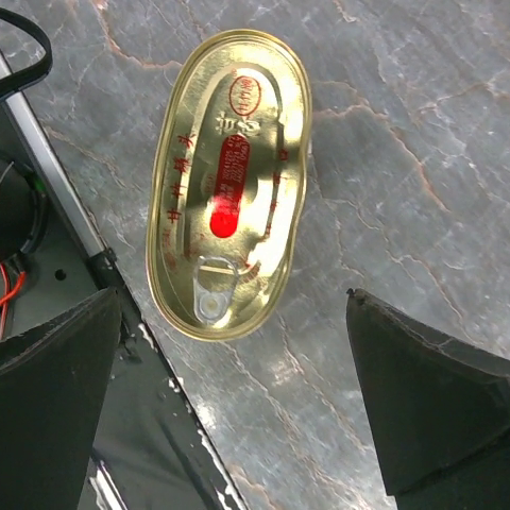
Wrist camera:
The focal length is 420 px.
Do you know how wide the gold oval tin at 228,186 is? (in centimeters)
7.2 centimeters.
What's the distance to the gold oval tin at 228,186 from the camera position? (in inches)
7.8 inches.
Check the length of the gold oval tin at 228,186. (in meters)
0.148 meters.
